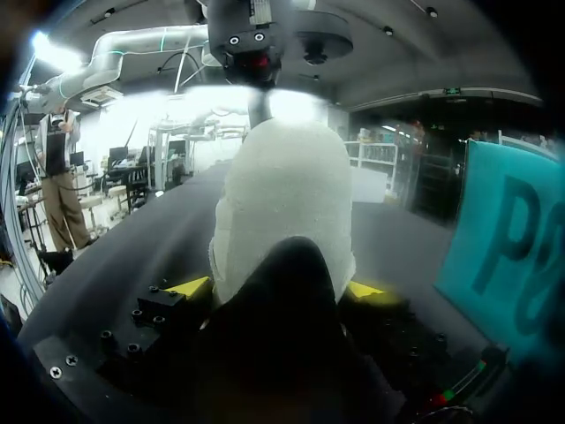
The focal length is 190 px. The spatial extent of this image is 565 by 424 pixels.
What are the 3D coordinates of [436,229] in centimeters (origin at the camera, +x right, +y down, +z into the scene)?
(38.2, 3.5, 32.3)

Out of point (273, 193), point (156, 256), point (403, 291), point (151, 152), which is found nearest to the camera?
point (273, 193)

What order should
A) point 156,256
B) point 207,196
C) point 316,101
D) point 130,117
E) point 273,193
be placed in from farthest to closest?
1. point 316,101
2. point 130,117
3. point 207,196
4. point 156,256
5. point 273,193

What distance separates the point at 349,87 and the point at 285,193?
5.16 metres

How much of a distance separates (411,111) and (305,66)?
8.750 feet

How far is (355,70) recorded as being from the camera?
294.3cm

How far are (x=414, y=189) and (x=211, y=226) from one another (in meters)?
3.87

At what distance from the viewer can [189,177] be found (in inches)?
122.87

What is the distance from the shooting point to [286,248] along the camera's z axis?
0.247ft

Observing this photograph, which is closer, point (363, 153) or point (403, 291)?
point (403, 291)

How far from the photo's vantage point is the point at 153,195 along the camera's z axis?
5.924 ft

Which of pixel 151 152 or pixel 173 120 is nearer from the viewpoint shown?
pixel 173 120

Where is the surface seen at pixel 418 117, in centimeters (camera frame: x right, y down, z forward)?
(311.1, -213.1, 277.1)

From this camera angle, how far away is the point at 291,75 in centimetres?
390.6

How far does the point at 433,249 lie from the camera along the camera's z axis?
221 millimetres

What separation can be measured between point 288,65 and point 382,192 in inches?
178.96

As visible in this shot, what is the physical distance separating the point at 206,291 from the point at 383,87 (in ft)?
15.12

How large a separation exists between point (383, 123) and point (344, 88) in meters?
1.35

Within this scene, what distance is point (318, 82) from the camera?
408.4 centimetres

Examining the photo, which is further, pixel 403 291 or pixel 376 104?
pixel 376 104

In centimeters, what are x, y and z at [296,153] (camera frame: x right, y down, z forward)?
(0.8, -2.6, 7.7)

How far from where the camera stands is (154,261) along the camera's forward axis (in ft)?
0.52

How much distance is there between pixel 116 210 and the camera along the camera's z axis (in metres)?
2.14
